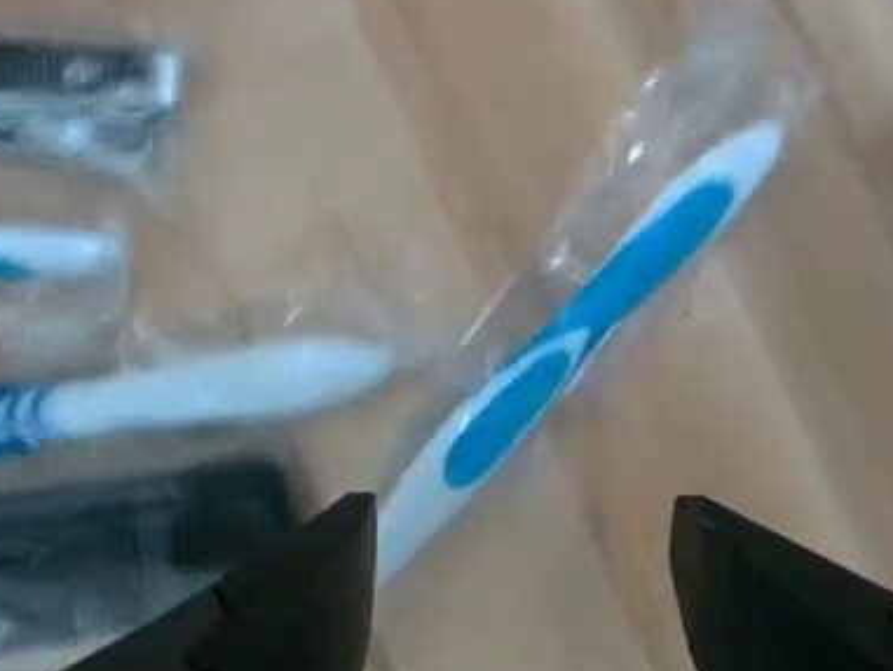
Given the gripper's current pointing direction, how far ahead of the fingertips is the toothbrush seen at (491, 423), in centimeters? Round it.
3 cm.
